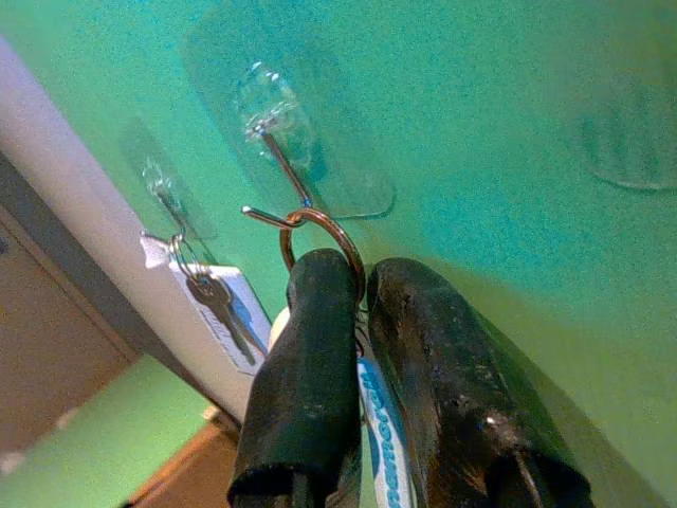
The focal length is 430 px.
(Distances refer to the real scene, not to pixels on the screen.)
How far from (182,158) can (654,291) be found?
14.7 cm

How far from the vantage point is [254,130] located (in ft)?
0.370

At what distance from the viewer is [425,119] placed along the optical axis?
0.249 ft

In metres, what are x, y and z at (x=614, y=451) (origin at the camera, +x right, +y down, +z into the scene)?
(0.061, 0.044, 0.091)

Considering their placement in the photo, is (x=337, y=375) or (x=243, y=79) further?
(x=243, y=79)

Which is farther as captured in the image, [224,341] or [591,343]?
[224,341]

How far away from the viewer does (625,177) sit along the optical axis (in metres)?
0.060

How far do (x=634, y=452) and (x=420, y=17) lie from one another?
9.6 cm

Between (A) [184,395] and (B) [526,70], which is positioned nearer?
(B) [526,70]

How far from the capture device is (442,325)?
76 millimetres

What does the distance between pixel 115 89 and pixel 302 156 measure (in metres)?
0.104

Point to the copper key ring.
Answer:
(321, 236)

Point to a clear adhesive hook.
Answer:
[278, 158]

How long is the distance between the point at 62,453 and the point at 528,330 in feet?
3.393

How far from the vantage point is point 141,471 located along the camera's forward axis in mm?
704

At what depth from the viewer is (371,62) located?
7.7cm

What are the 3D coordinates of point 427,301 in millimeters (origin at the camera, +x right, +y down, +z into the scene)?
(18, 10, 83)

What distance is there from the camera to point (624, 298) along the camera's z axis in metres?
0.071

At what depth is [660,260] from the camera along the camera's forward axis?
64 millimetres
